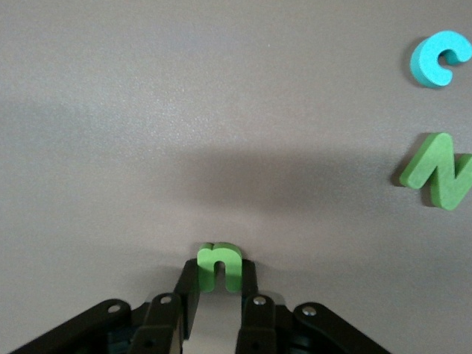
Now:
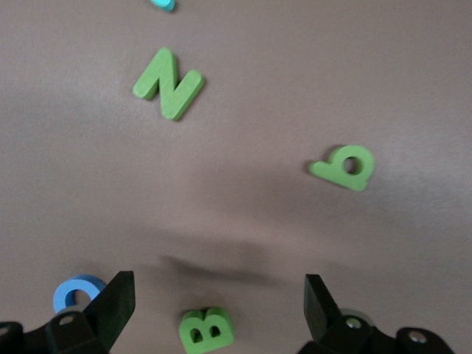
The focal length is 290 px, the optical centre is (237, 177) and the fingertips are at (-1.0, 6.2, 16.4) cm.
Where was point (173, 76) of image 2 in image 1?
[453, 163]
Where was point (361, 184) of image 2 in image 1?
out of view
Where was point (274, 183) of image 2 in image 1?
out of view
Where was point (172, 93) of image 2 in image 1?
[453, 182]
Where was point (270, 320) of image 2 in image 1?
out of view
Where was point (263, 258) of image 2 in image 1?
out of view
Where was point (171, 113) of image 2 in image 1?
[451, 203]
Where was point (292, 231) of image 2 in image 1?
out of view
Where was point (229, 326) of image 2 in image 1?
out of view
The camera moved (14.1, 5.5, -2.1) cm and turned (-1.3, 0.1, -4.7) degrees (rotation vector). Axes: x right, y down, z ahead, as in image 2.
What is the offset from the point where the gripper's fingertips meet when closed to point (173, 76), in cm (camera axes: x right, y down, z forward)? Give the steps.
In image 1: (453, 163)
Lens distortion: small
With the camera's turn undone = (453, 163) rotated by (1.3, -0.1, 4.7) degrees = (453, 174)
Disparity in x = 453 - 173 = 280 px
Pixels from centre = 453 - 237 = 216 px
Depth = (focal length * move right - pixels from centre * move ahead) / disparity = (290 * 14.1 - 216 * (-2.1)) / 280 = (4089 - (-453.6)) / 280 = 4542.6 / 280 = 16.2 cm
Right of the camera = (x - centre x) * depth / focal length = (173 - 237) * 16.2 / 290 = -3.6 cm
Down from the camera = (y - centre y) * depth / focal length = (76 - 177) * 16.2 / 290 = -5.6 cm
Offset = (right, down, depth) - fingertips = (-3.6, -5.6, 16.2) - (-1.0, 6.2, 16.4) = (-2.6, -11.8, -0.2) cm
Between the fingers? no
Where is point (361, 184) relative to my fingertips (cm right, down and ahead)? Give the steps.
In image 1: out of view, so can't triangulate
Depth by eye ~ 16.5 cm
Right of the camera = (x - centre x) * depth / focal length = (361 - 237) * 16.5 / 290 = 7.1 cm
Down from the camera = (y - centre y) * depth / focal length = (184 - 177) * 16.5 / 290 = 0.4 cm
Offset = (right, down, depth) - fingertips = (7.1, 0.4, 16.5) - (-1.0, 6.2, 16.4) = (8.1, -5.8, 0.1) cm
Between the fingers? no
